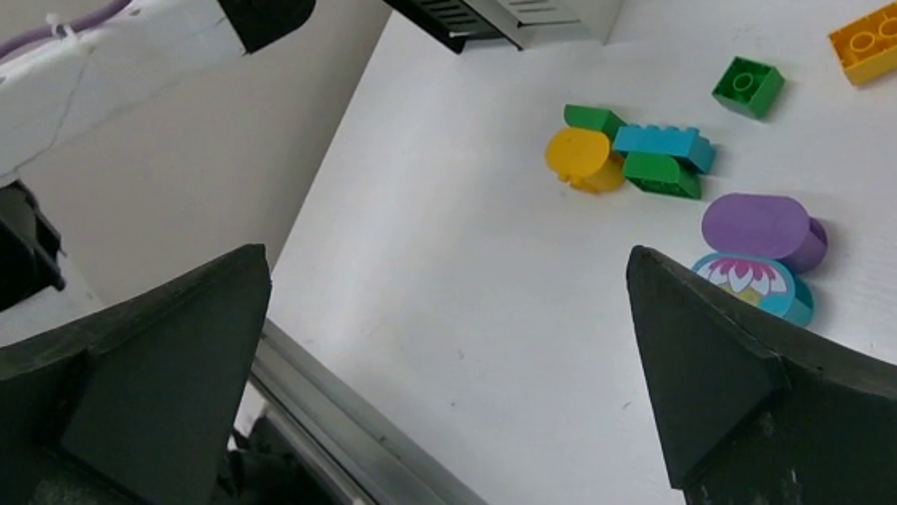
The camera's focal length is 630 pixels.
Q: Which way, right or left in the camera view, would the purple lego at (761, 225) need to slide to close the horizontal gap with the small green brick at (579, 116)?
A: left
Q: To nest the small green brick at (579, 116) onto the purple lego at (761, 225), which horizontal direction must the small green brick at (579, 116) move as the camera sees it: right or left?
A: right
